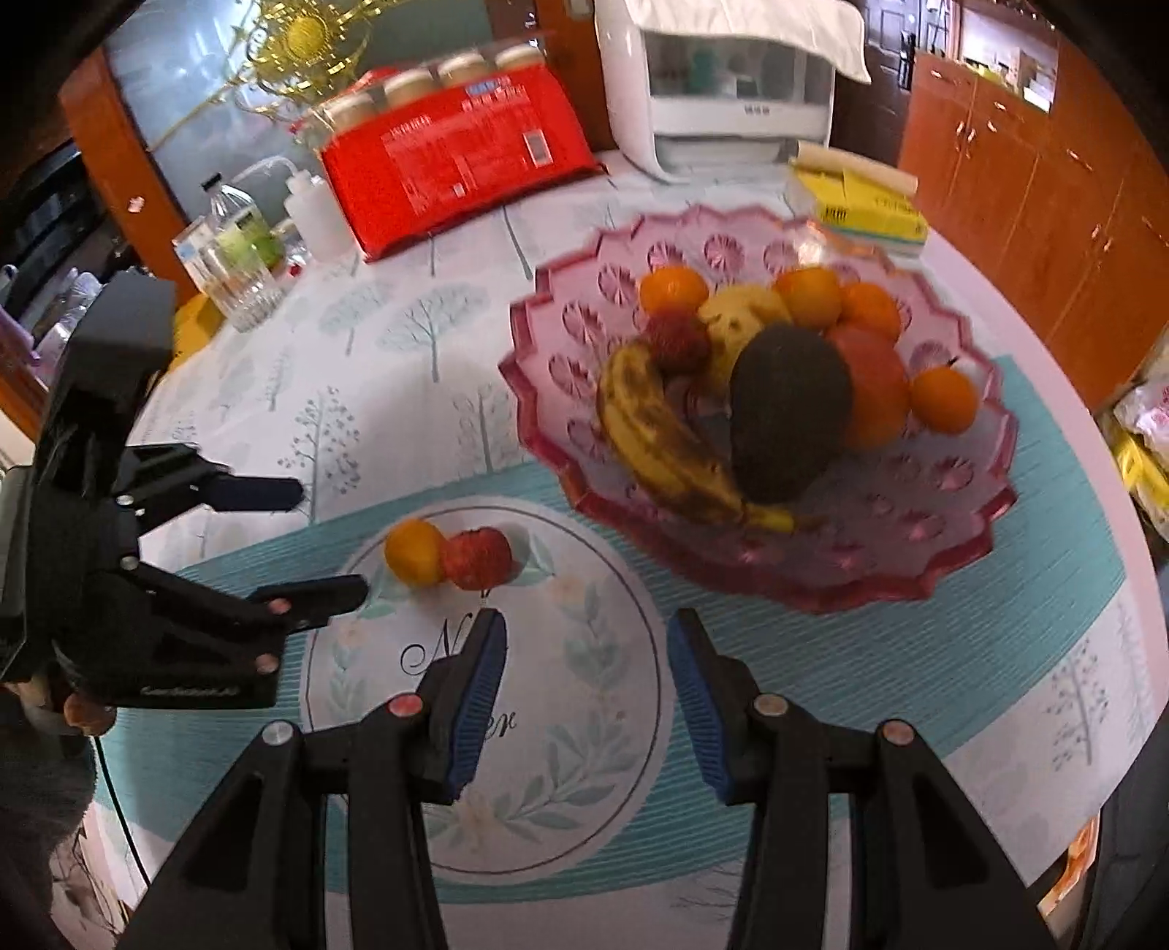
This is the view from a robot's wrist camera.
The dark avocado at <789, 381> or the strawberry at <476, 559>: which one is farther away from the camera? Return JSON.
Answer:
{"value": "strawberry"}
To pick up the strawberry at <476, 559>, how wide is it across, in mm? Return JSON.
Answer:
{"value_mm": 33}
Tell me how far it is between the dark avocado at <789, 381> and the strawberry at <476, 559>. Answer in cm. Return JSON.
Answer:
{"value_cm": 15.4}
